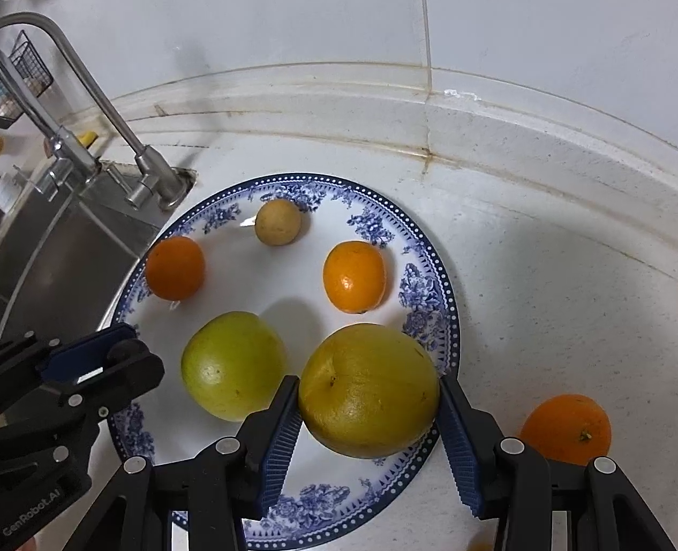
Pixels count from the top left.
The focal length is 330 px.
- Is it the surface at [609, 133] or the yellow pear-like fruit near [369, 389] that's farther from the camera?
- the surface at [609, 133]
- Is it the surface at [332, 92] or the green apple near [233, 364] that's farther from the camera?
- the surface at [332, 92]
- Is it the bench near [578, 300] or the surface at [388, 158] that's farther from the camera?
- the surface at [388, 158]
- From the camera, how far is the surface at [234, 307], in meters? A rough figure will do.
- 0.18 meters
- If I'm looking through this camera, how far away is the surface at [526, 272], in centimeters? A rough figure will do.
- 16 centimeters
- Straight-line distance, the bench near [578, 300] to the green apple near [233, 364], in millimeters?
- 171 millimeters
